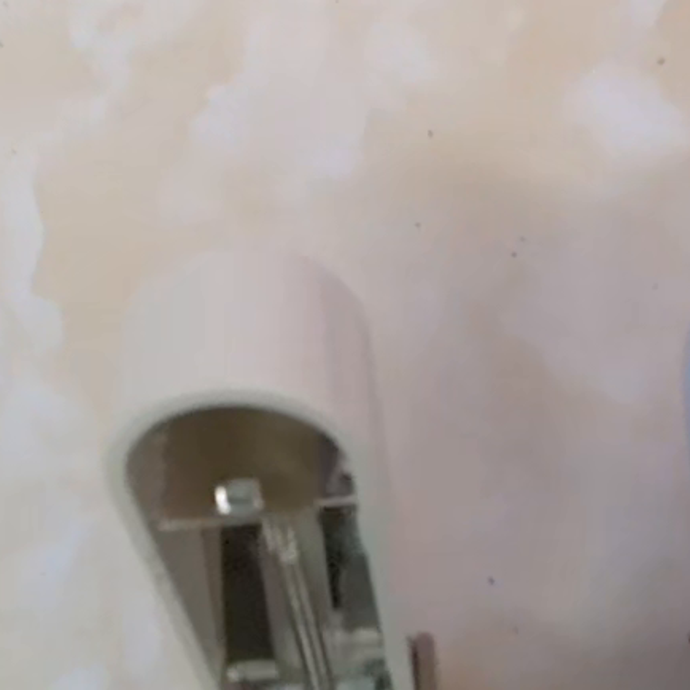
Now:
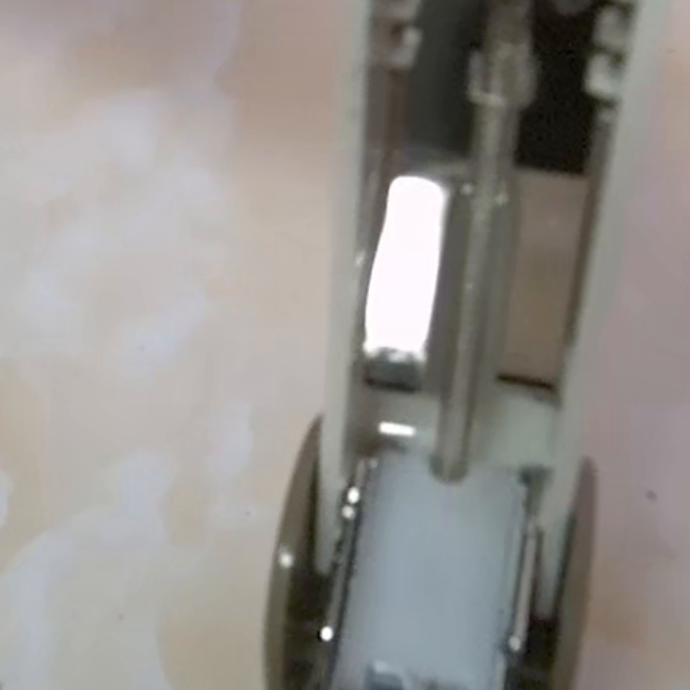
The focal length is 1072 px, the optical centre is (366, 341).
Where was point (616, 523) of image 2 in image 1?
[462, 624]
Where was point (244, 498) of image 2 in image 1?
[166, 685]
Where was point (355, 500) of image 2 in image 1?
out of view
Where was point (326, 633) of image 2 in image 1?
out of view
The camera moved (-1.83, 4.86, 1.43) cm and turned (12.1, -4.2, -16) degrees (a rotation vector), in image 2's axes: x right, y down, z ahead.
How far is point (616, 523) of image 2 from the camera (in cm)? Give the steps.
Match in image 1: (462, 624)
Lens distortion: small, but non-square pixels can throw off triangulation
Depth ≈ 11.9 cm
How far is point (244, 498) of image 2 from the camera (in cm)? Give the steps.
Match in image 1: (166, 685)
Lens distortion: small, but non-square pixels can throw off triangulation
Depth ≈ 12.2 cm
